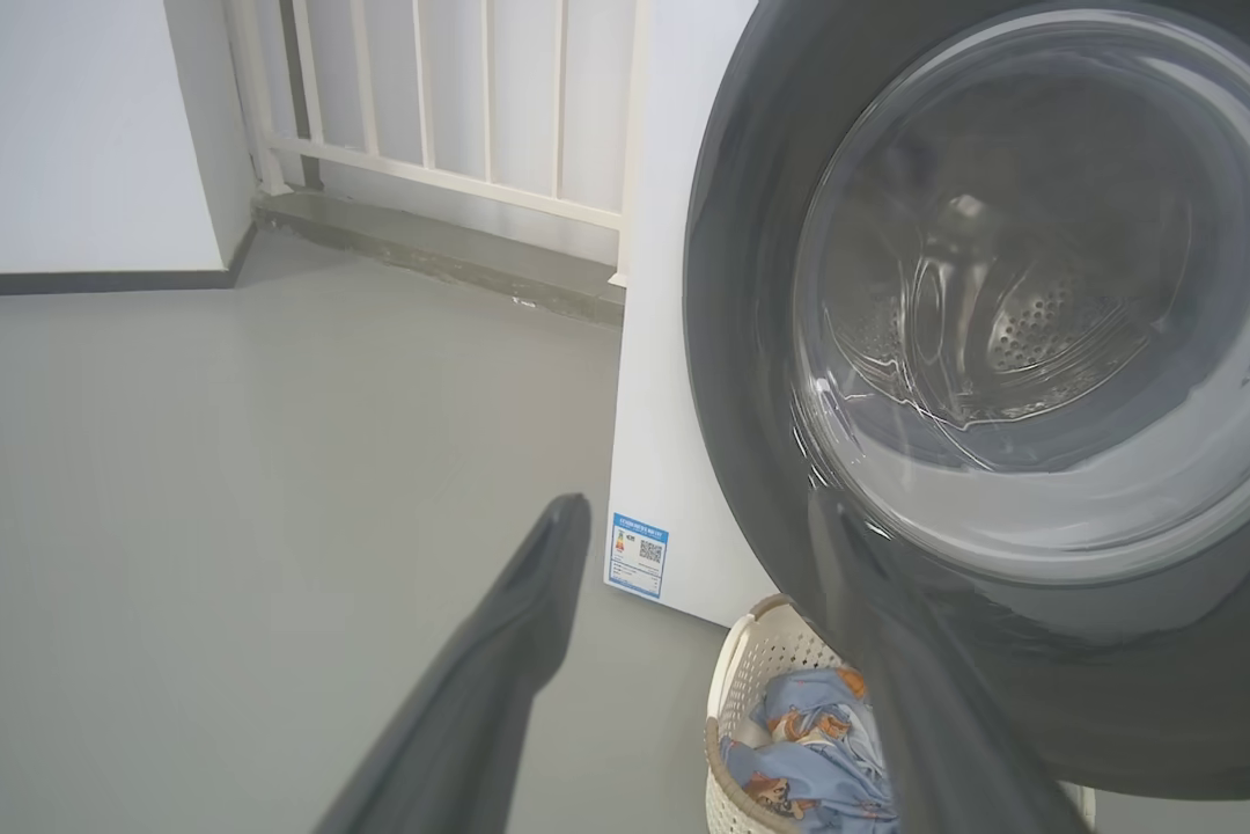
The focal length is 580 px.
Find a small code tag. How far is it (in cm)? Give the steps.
Location: (640, 542)
Edge pixels: (609, 552), (664, 560)
Apparent span = sqrt((664 - 609)^2 + (560 - 552)^2) = 56 px
Actual span: about 6.5 cm
Depth = focal length * actual span / apparent span = 580 * 6.5 / 56 = 67.3 cm
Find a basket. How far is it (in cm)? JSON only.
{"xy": [774, 646], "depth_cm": 56.6}
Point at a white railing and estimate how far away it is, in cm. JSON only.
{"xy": [270, 140], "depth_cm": 132.4}
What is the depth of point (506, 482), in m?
0.826
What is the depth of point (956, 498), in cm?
50.7
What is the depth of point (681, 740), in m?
0.552
